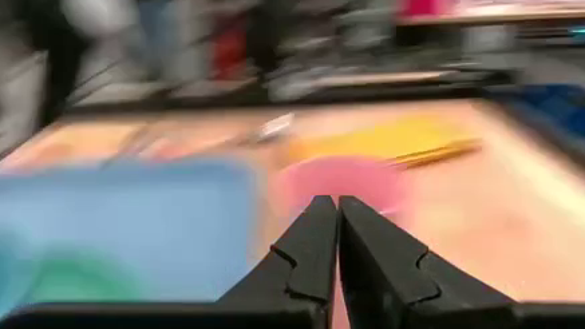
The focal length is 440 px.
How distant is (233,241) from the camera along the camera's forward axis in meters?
0.398

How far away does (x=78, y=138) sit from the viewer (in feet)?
2.098

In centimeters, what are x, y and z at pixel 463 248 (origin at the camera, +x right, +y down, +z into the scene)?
(14.8, 7.2, 38.1)

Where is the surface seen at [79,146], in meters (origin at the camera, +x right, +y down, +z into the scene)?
(-0.301, -0.026, 0.612)

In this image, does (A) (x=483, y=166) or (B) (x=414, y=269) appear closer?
(B) (x=414, y=269)

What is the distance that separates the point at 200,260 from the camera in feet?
1.235

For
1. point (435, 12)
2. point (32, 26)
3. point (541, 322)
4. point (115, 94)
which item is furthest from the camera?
point (435, 12)

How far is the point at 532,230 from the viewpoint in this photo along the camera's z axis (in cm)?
39.9

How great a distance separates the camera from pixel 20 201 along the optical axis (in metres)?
0.481

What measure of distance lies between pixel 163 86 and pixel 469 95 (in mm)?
531

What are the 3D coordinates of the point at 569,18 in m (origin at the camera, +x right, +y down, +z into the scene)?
(1.457, -0.771, 2.250)

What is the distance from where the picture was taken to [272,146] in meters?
0.594

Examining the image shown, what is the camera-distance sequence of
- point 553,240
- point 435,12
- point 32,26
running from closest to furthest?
point 553,240, point 32,26, point 435,12

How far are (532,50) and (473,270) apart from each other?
4.273 m

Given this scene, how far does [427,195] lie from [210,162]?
0.810 feet

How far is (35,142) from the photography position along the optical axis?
63.9 cm

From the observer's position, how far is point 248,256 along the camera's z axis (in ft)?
1.242

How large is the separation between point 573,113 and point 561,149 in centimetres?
236.2

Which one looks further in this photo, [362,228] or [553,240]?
[553,240]

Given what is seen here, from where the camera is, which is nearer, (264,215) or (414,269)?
(414,269)

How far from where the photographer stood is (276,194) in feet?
1.559

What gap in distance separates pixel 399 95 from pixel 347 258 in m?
0.686

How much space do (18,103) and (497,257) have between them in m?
0.692
